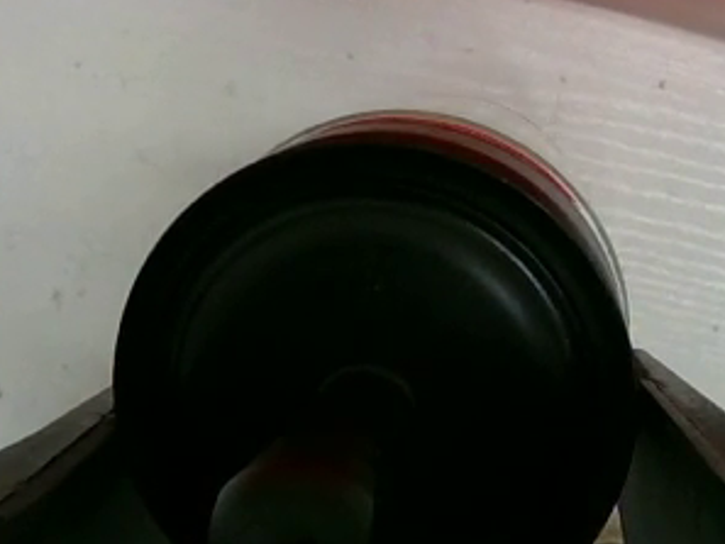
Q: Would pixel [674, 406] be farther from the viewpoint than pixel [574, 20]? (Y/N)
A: N
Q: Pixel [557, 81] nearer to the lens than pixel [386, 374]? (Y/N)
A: N
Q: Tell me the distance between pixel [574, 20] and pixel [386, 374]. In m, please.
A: 0.138 m
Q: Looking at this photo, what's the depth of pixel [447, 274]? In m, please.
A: 0.109 m
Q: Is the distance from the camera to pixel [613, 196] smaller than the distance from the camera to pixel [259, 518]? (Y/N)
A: N
